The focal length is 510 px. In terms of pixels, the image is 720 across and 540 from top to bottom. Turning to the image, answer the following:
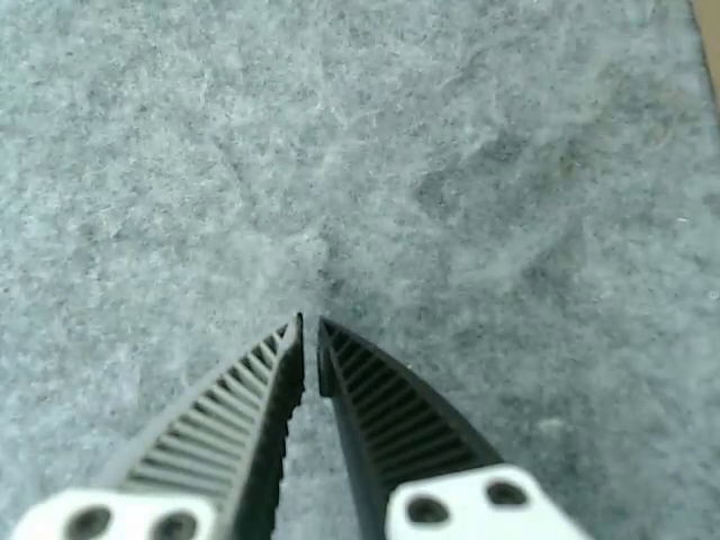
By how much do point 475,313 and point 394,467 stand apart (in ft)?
0.259

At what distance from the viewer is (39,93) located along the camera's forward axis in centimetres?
18.0

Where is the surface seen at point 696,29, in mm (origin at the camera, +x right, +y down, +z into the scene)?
(110, -80, 165)

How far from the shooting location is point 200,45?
0.177 metres

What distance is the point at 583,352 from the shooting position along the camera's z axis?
151 millimetres

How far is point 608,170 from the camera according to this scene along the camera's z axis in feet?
0.524

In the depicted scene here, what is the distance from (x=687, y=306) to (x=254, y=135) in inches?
5.70

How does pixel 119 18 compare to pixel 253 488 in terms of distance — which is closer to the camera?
pixel 253 488

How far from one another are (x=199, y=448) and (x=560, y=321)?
0.111 m

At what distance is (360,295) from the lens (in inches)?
6.25

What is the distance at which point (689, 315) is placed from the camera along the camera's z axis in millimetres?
150

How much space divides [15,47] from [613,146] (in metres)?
0.211

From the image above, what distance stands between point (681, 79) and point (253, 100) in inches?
5.47

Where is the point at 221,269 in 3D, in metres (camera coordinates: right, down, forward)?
(-0.044, -0.001, 0.163)

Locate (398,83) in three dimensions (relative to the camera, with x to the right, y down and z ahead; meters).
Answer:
(0.013, -0.063, 0.168)

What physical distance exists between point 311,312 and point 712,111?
142 mm

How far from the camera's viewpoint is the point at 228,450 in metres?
0.087

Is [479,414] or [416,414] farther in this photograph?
[479,414]

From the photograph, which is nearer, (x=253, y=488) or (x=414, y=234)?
(x=253, y=488)

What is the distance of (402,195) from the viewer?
16.3 cm

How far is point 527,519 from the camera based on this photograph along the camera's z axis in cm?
6.9
